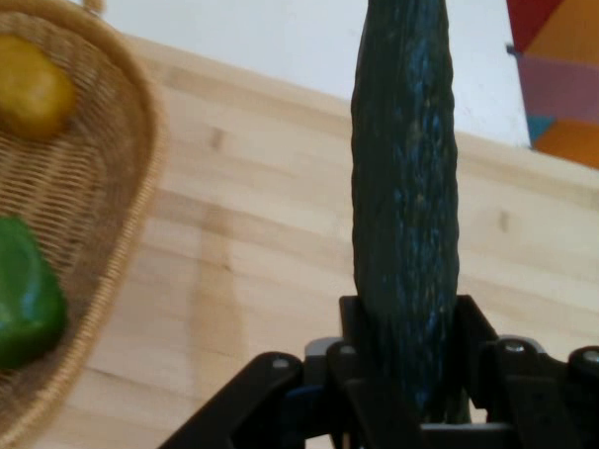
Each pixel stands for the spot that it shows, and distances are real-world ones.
distance from the spot at pixel (37, 302) to the spot at pixel (571, 253)	16.3 inches
depth at the spot at pixel (273, 371)	5.1 inches
pixel of the basket	(128, 187)
the yellow fruit at (23, 85) depth value	16.1 inches
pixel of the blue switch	blue switch not found
cucumber pixel	(406, 187)
